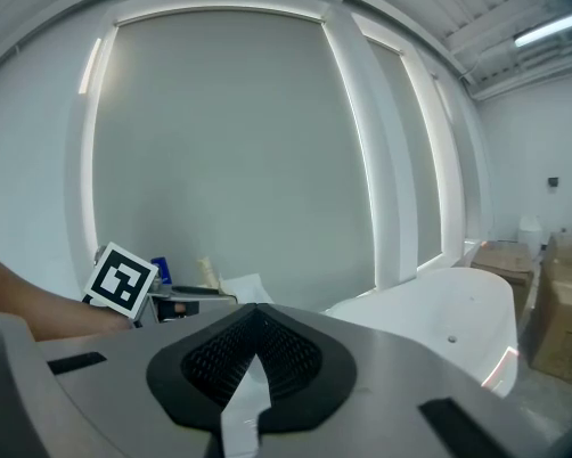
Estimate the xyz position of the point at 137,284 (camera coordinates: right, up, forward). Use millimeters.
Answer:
(-186, -75, 167)

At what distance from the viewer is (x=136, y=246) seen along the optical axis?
23.34 inches

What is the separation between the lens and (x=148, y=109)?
21.76 inches

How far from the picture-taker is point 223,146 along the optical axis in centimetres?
70.8

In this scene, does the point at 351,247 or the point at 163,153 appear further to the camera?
the point at 351,247

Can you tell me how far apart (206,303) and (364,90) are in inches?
51.96

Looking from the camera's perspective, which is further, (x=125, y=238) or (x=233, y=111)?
(x=233, y=111)

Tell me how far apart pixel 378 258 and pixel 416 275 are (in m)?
0.29

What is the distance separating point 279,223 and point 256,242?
14.1cm

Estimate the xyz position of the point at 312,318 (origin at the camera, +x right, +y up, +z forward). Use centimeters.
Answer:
(1.7, -5.2, 9.6)

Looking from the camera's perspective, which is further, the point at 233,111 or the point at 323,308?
the point at 323,308

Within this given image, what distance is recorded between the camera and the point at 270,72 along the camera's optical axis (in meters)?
0.76

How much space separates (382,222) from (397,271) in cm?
31.1

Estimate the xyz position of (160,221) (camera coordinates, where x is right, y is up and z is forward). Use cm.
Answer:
(-54.5, 2.6, 62.9)

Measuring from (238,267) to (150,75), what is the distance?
1.10 m

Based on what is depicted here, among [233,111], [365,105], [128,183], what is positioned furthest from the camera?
[365,105]

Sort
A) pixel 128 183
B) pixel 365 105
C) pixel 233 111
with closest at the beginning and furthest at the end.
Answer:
pixel 128 183 < pixel 233 111 < pixel 365 105

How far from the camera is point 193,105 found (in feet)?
2.08

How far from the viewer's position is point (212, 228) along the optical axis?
718 millimetres

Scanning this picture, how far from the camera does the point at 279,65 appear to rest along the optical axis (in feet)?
2.54

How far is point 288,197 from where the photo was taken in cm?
84.3

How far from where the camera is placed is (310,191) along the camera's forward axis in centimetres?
88.6

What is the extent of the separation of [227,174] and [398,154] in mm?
967
